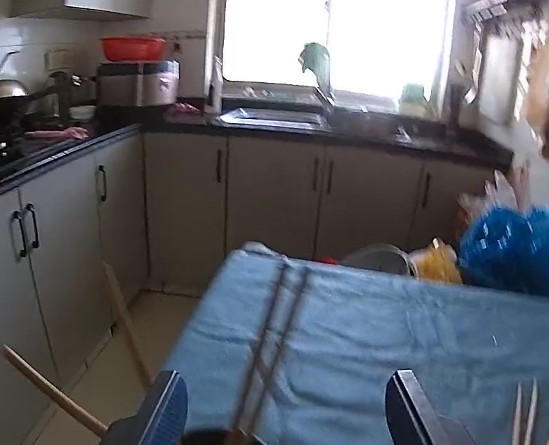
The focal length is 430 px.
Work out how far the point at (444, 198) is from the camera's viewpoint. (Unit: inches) About 60.5 in from the camera.
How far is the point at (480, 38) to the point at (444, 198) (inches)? About 29.8 in.
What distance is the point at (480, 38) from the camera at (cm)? Roughly 158.4 cm.
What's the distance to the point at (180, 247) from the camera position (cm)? About 181.9 cm from the camera.
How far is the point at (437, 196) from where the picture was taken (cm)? The point at (437, 196) sits about 154.4 cm away.
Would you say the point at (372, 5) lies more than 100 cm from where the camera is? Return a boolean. true
